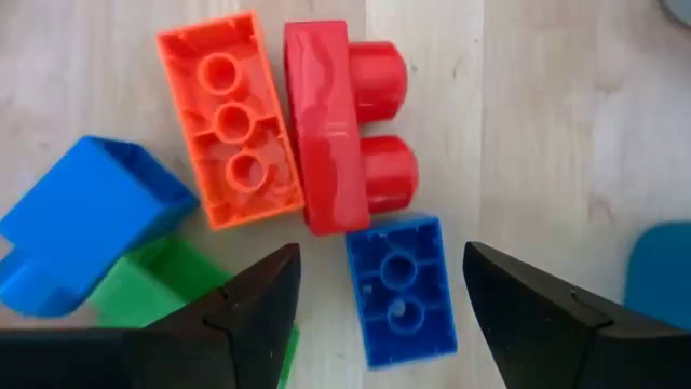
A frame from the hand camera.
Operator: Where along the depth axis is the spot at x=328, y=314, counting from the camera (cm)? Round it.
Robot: 15 cm
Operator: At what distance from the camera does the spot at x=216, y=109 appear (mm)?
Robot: 117 mm
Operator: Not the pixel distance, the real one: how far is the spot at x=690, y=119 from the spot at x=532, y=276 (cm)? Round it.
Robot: 14 cm
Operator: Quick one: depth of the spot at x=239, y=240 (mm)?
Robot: 142 mm
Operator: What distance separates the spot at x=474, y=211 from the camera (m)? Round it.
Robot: 0.15 m
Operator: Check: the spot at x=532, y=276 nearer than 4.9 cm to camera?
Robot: no
